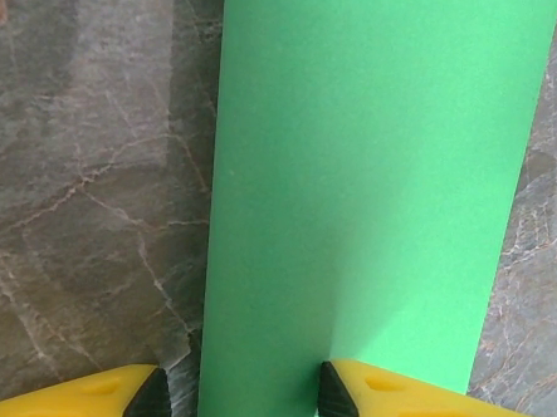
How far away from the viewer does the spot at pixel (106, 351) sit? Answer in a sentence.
The camera is 3.3 in from the spot at pixel (106, 351).
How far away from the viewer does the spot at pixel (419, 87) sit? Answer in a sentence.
The camera is 3.7 in from the spot at pixel (419, 87).
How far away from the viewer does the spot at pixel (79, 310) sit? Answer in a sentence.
The camera is 3.1 in from the spot at pixel (79, 310).
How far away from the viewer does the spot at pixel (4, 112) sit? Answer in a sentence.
The camera is 2.5 in from the spot at pixel (4, 112).
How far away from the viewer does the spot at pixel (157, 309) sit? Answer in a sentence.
The camera is 3.4 in from the spot at pixel (157, 309).
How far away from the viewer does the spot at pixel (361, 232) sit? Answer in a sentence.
The camera is 3.8 in from the spot at pixel (361, 232).
